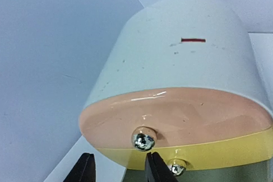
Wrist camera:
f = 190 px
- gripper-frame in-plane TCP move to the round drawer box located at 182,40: Right by 2 inches / up by 1 inch
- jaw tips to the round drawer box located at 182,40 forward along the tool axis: 4 inches
